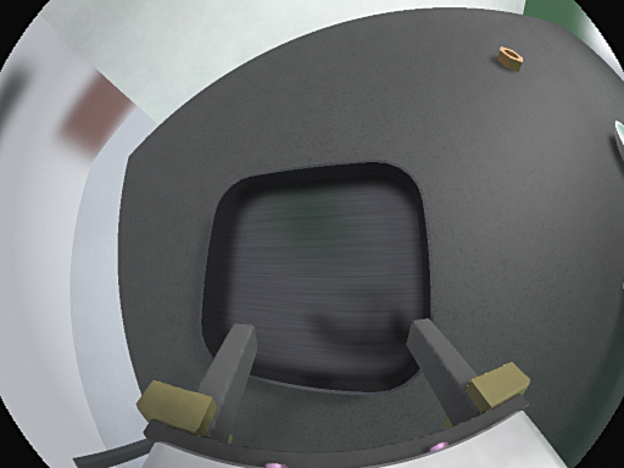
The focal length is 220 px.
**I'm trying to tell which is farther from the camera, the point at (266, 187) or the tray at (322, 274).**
The point at (266, 187)

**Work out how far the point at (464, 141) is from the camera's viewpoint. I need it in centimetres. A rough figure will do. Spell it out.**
Fifteen centimetres

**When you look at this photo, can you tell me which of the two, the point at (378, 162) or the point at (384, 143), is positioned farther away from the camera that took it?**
The point at (384, 143)

